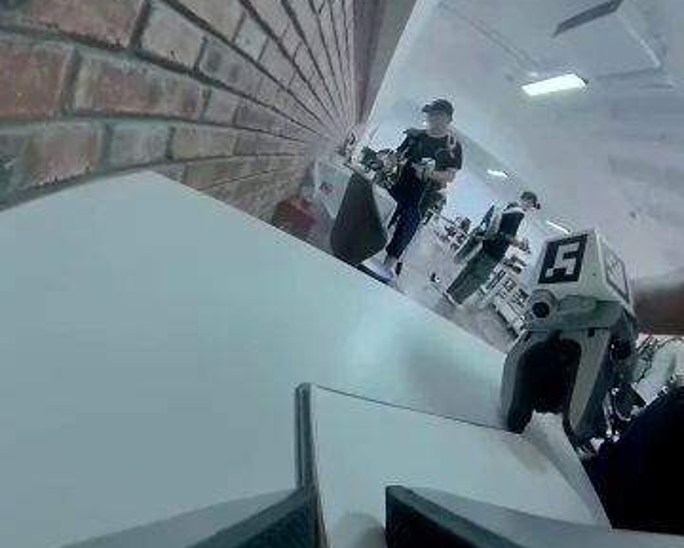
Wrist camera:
Query: distance from camera to the notebook seen at x=436, y=463 (inches)? Round it.
Result: 5 inches.
Query: How far is the spot at pixel x=371, y=301 from where the picture was taken (inches)? Round it.
Result: 12 inches.
Query: In this picture, how far from the camera is the spot at pixel x=122, y=482 (inches)? Round it.
Result: 3 inches.
Query: The spot at pixel x=114, y=160 — depth (inches)? Round it.
Result: 10 inches.
Query: How far is the spot at pixel x=529, y=151 from where the picture was taken (inches)? Round it.
Result: 147 inches.
Query: Now determine: the spot at pixel x=525, y=160 or the spot at pixel x=114, y=221, which is farther from the camera?
Result: The spot at pixel x=525, y=160.
Query: How far is the spot at pixel x=122, y=482 away from the notebook seen at x=436, y=463 (inches)? Round it.
Result: 6 inches.
Query: If you stretched a string from the spot at pixel x=529, y=151 straight to the spot at pixel x=114, y=160, how long would it be (inches)? Round it.
Result: 190 inches.
